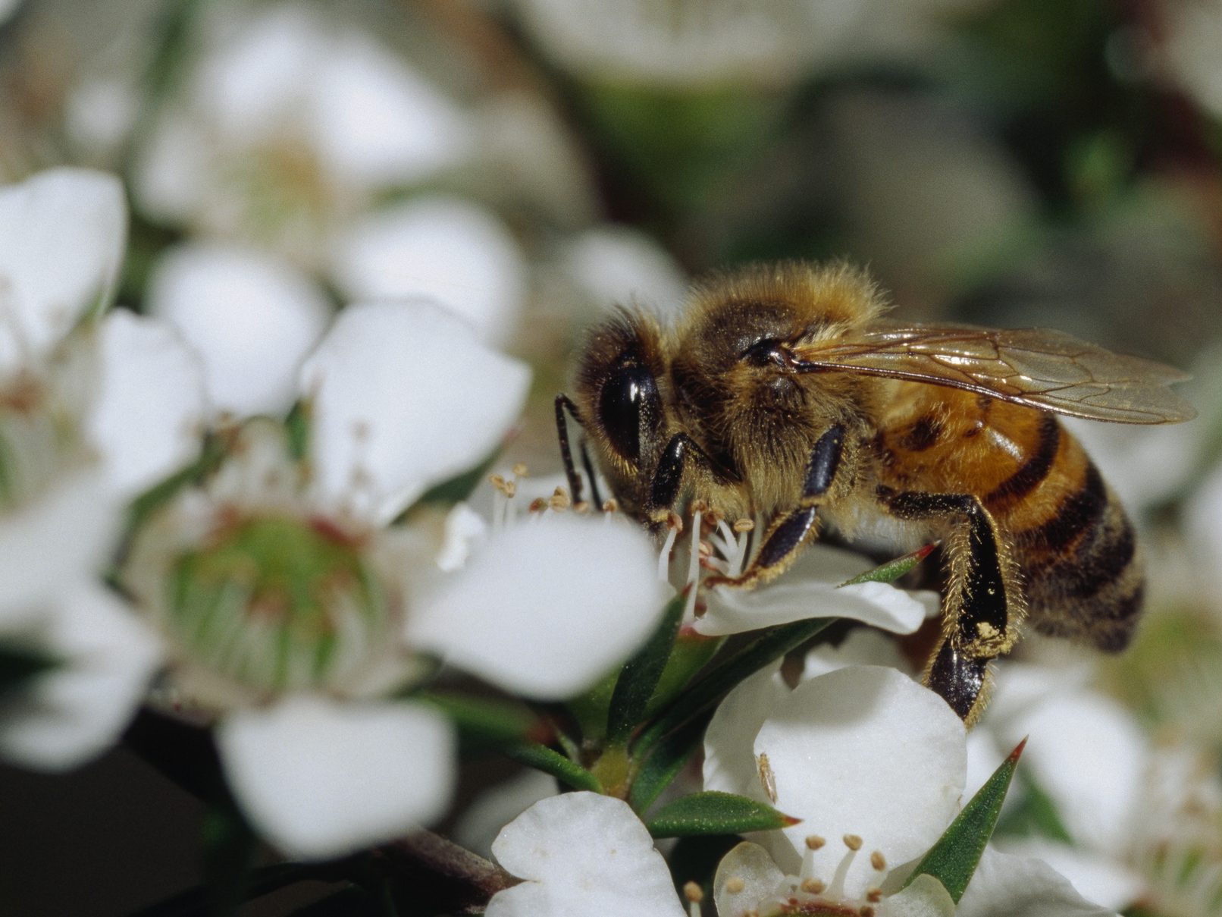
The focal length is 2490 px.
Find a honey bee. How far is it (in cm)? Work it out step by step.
Pixel: (878, 444)
Edges: (585, 351), (1128, 527)
Size in pixels = √((1128 − 585)² + (527 − 351)²) = 571 px
Real size ≈ 1.4 cm
Depth = focal length × real size / size in pixels = 2490 × 1.4 / 571 = 6.1 cm
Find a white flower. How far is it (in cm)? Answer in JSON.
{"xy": [372, 583], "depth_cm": 4.8}
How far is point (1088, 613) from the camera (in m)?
0.064
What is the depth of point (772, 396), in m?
0.061
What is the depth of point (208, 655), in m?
0.046
